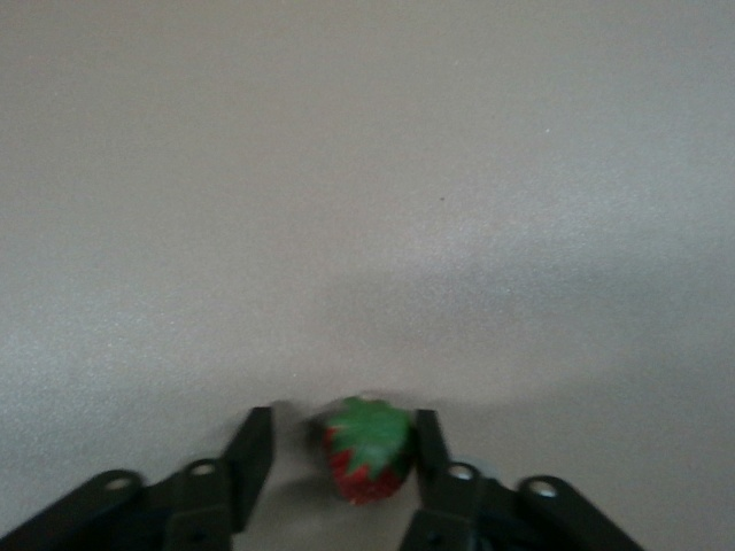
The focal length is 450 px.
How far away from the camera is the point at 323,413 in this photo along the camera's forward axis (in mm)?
158

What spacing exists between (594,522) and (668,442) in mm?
95

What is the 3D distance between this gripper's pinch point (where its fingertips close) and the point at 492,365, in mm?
63

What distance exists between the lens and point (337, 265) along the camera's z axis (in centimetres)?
16.5

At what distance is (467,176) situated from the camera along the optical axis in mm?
173

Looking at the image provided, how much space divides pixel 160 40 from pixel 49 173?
0.215 feet

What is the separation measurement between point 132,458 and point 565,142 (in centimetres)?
20.0

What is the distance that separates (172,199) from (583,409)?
172 millimetres

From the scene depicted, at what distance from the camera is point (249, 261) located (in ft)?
0.536

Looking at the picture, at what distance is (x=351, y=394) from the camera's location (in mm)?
160

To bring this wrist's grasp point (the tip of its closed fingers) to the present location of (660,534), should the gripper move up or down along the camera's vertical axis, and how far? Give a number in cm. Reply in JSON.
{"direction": "down", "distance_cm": 3.0}

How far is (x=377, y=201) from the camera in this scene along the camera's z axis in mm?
169

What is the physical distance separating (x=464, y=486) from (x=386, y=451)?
1.15 inches

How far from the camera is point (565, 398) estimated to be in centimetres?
16.5

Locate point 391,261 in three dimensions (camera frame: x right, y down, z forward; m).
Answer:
(0.007, -0.007, 0.167)

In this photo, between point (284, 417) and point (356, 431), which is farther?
point (284, 417)

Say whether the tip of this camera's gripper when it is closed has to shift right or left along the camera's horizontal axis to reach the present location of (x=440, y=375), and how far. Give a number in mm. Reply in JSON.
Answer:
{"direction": "right", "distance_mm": 36}

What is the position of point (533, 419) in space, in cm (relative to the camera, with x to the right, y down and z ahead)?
(6.0, 5.1, 16.3)

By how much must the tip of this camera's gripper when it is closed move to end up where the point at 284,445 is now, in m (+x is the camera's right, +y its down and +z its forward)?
(-0.020, -0.004, -0.008)

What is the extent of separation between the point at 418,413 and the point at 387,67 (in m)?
0.133

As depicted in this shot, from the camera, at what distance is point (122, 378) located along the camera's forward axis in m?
0.155

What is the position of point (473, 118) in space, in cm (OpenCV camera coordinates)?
(4.1, -6.4, 17.6)

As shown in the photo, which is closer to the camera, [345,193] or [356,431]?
[356,431]

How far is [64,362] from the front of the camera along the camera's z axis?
0.155 meters
